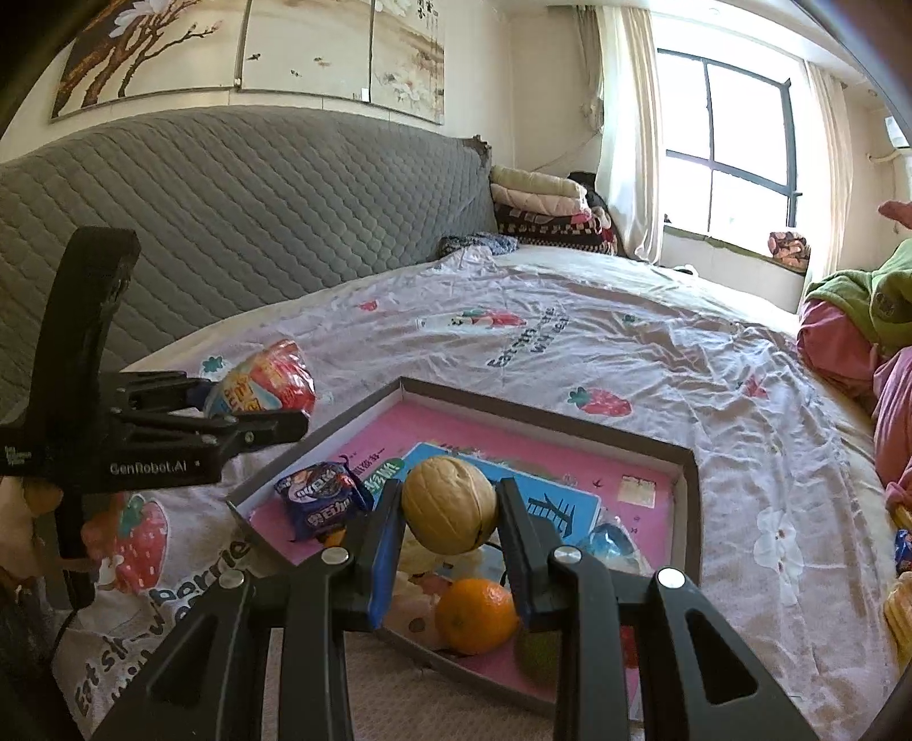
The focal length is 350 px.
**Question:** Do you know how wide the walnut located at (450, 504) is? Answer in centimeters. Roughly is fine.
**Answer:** approximately 3 cm

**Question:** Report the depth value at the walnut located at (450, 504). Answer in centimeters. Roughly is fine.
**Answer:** approximately 10 cm

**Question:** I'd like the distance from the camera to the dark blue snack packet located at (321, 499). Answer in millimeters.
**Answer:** approximately 221 mm

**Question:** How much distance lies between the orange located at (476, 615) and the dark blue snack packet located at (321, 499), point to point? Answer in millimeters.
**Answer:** approximately 133 mm

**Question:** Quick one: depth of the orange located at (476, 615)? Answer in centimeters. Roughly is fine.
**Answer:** approximately 14 cm

